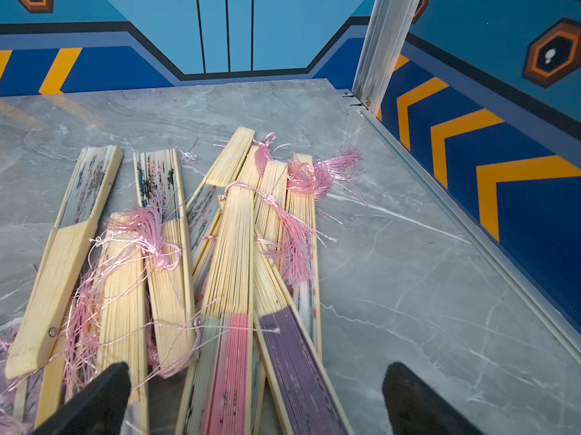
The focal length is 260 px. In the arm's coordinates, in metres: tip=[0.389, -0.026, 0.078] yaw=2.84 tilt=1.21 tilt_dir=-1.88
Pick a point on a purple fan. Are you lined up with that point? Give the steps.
Purple fan: pixel (304, 380)
Spot straight below the gripper: (256, 412)
Gap right in the picture ~ 0.025 m
Gap up in the picture ~ 0.012 m
Picture right, in the arm's axes = (cos(yaw), sin(yaw)) = (cos(2.84), sin(2.84)) = (-0.955, 0.297)
Picture up, in the arm's axes = (-sin(yaw), cos(yaw)) = (-0.297, -0.955)
Move = gap right * picture right + gap up * picture up = 0.025 * (-0.955, 0.297) + 0.012 * (-0.297, -0.955) = (-0.027, -0.004) m
Target = tip + move = (0.389, -0.026) + (-0.027, -0.004) = (0.362, -0.030) m
Distance to move = sqrt((-0.027)**2 + (-0.004)**2) = 0.027 m
Lined up (within 0.02 m)? 0.027 >= 0.02, so no
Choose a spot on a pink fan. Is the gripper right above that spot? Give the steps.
Pink fan: pixel (226, 384)
Spot straight below the gripper: (256, 412)
Gap right in the picture ~ -0.015 m
Gap up in the picture ~ 0.008 m
Picture right, in the arm's axes = (cos(yaw), sin(yaw)) = (cos(2.84), sin(2.84)) = (-0.955, 0.297)
Picture up, in the arm's axes = (-sin(yaw), cos(yaw)) = (-0.297, -0.955)
Move = gap right * picture right + gap up * picture up = -0.015 * (-0.955, 0.297) + 0.008 * (-0.297, -0.955) = (0.012, -0.012) m
Target = tip + move = (0.389, -0.026) + (0.012, -0.012) = (0.401, -0.038) m
Distance to move = sqrt(0.012**2 + (-0.012)**2) = 0.017 m
Lined up (within 0.02 m)? 0.017 < 0.02, so yes
